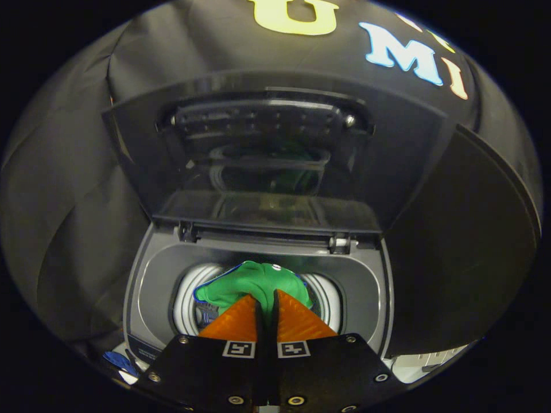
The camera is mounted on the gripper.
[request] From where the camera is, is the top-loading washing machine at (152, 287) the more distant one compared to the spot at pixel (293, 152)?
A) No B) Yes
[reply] B)
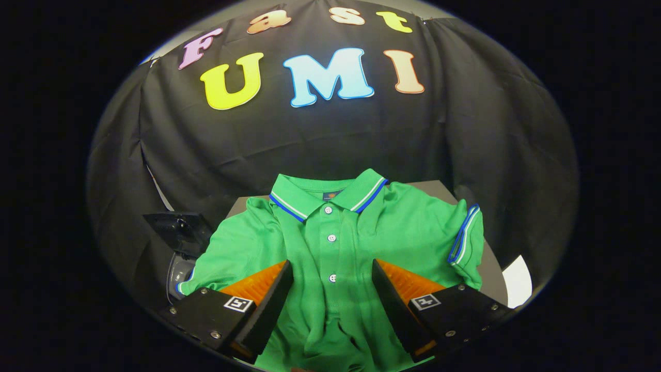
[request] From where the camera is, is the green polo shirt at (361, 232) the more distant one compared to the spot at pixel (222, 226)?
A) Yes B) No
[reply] B)
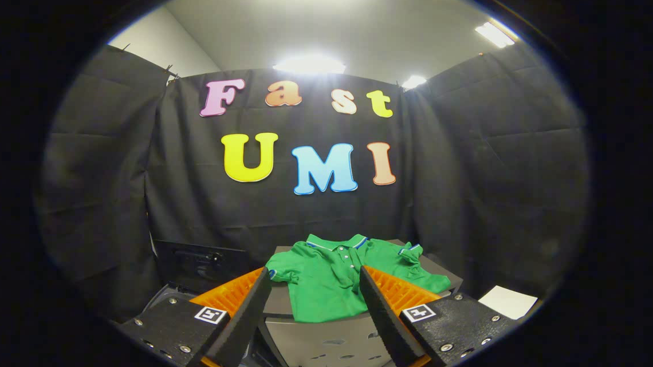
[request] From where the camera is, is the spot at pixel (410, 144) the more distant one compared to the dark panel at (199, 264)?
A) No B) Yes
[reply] B)
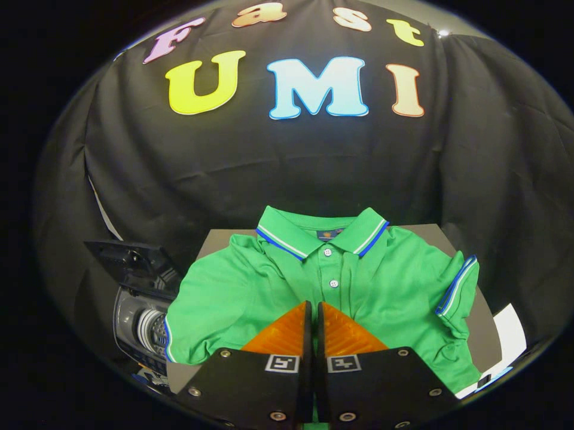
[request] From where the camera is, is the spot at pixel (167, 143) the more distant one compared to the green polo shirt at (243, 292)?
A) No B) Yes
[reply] B)
